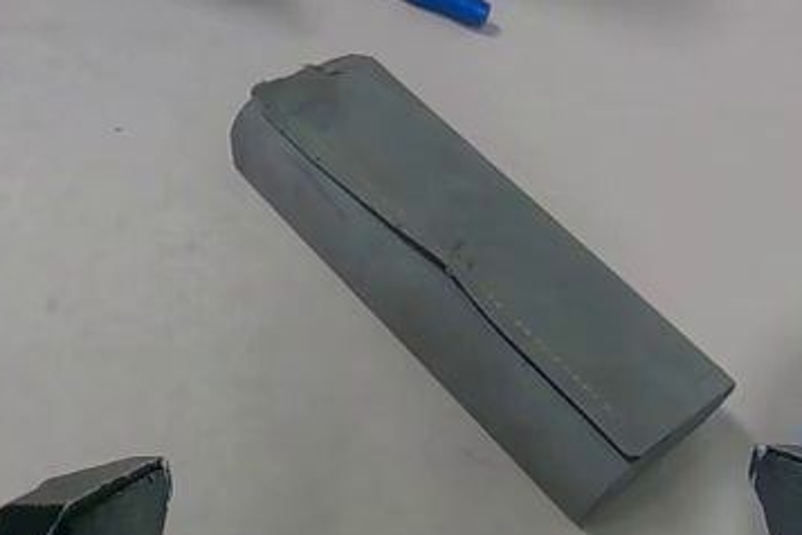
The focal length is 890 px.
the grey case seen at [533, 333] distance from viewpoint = 21.8 cm
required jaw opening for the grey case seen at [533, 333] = 5.4 cm
